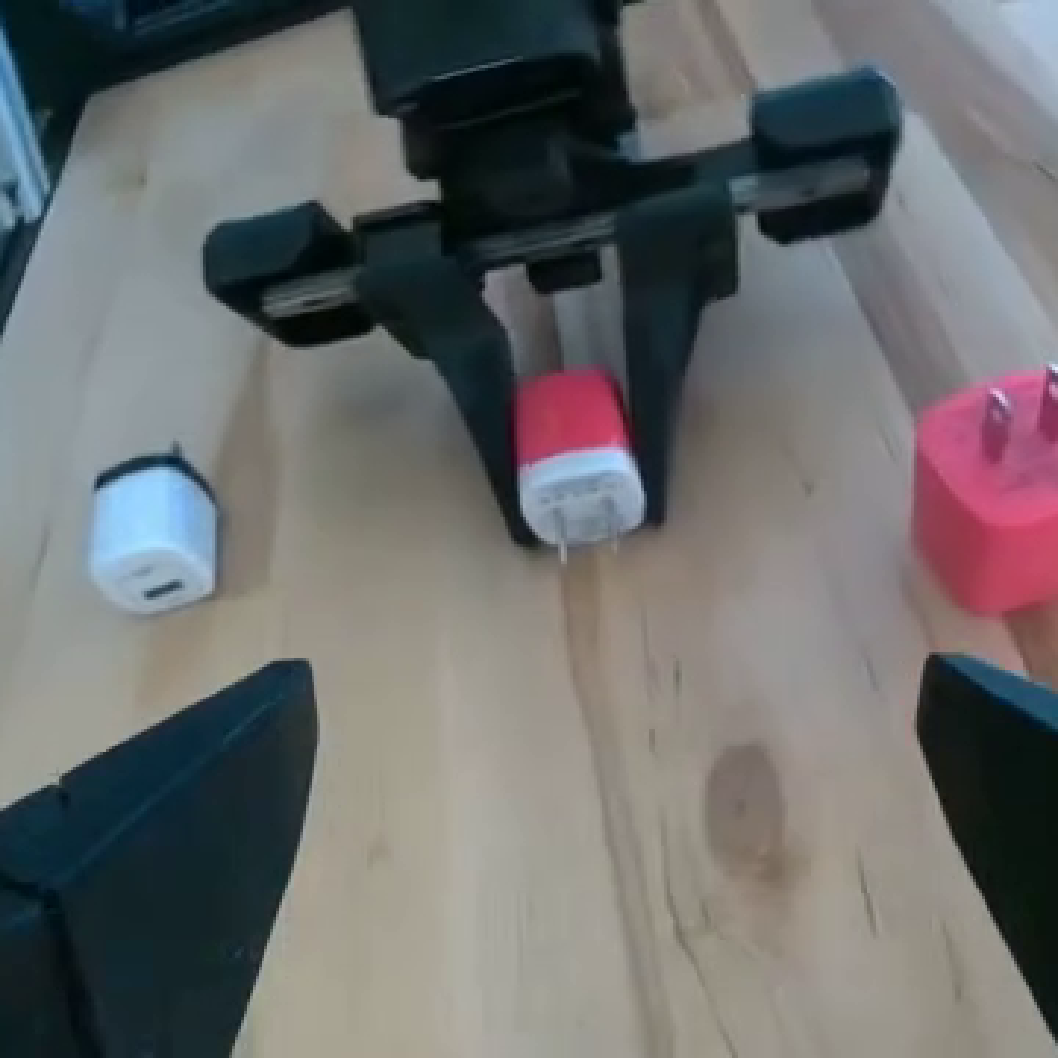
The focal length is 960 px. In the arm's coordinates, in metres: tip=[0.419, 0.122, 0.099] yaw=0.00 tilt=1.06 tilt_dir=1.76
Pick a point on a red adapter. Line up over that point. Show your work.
Red adapter: at (1021, 483)
Going straight down, the gripper lands at: (768, 939)
Offset right in the picture ≈ 0.065 m
Offset up in the picture ≈ 0.071 m
Picture right, in the arm's axes = (cos(yaw), sin(yaw)) = (cos(0.00), sin(0.00)) = (1.000, 0.000)
Picture up, in the arm's axes = (-sin(yaw), cos(yaw)) = (0.000, 1.000)
Move = offset right × picture right + offset up × picture up = 0.065 × (1.000, 0.000) + 0.071 × (0.000, 1.000) = (0.065, 0.071) m
Target = tip + move = (0.419, 0.122) + (0.065, 0.071) = (0.484, 0.193) m
Length of the move = √(0.065² + 0.071²) = 0.096 m
Lined up before the move (within 0.02 m)? 0.096 ≥ 0.02, so no
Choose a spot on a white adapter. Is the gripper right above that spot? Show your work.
White adapter: at (154, 498)
Going straight down, the gripper lands at: (768, 939)
Offset right in the picture ≈ -0.147 m
Offset up in the picture ≈ 0.118 m
Picture right, in the arm's axes = (cos(yaw), sin(yaw)) = (cos(0.00), sin(0.00)) = (1.000, 0.000)
Picture up, in the arm's axes = (-sin(yaw), cos(yaw)) = (0.000, 1.000)
Move = offset right × picture right + offset up × picture up = -0.147 × (1.000, 0.000) + 0.118 × (0.000, 1.000) = (-0.147, 0.118) m
Target = tip + move = (0.419, 0.122) + (-0.147, 0.118) = (0.272, 0.240) m
Length of the move = √((-0.147)² + 0.118²) = 0.189 m
Lined up (within 0.02 m)? 0.189 ≥ 0.02, so no
